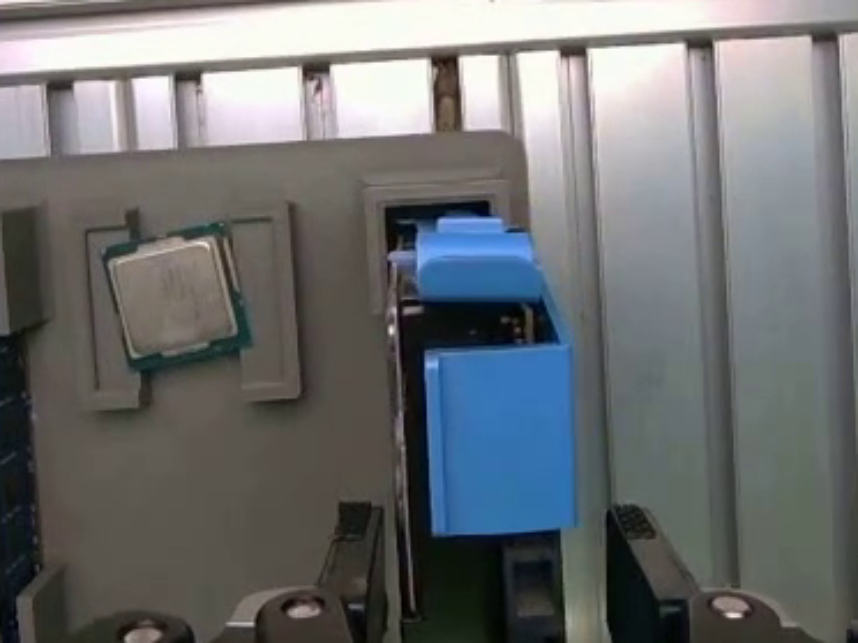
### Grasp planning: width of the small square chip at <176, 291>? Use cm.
That'd be about 3.5 centimeters.

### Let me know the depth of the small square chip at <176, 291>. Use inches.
Roughly 10.4 inches.

